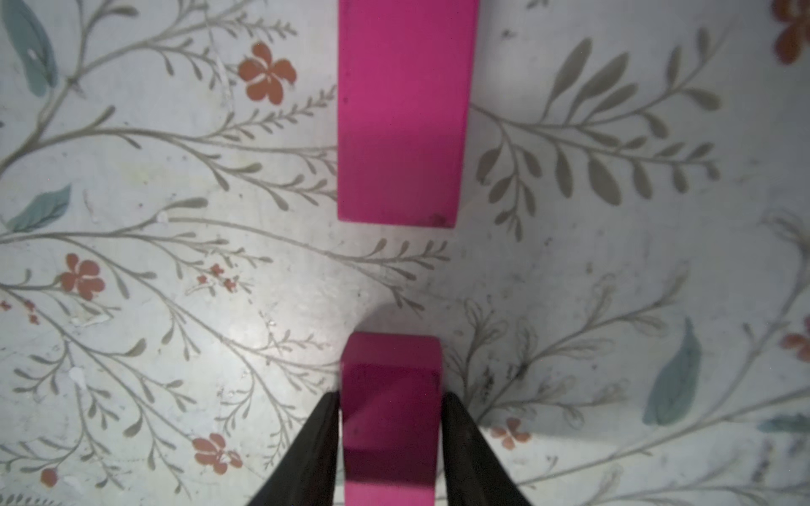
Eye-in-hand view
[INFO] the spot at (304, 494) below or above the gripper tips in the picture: below
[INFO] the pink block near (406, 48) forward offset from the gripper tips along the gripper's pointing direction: 9 millimetres
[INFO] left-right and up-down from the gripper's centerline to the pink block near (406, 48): right 2 millimetres, up 96 millimetres
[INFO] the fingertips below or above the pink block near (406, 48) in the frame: below
